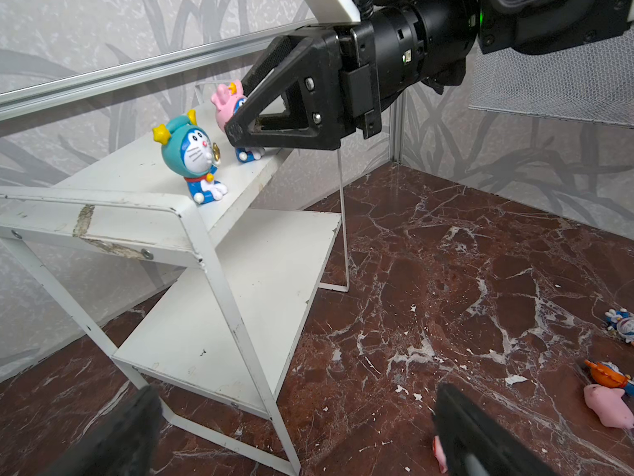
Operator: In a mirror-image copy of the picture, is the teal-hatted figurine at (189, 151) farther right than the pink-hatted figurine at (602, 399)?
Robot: yes
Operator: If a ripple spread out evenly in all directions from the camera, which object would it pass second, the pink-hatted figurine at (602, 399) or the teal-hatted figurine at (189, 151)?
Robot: the pink-hatted figurine
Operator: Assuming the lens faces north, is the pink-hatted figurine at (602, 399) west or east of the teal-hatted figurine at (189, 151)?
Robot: east
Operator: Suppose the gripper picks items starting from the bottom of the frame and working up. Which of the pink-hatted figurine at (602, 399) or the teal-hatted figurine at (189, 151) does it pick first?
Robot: the pink-hatted figurine
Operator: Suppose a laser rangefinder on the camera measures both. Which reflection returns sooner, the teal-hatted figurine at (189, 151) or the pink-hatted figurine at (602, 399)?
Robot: the teal-hatted figurine
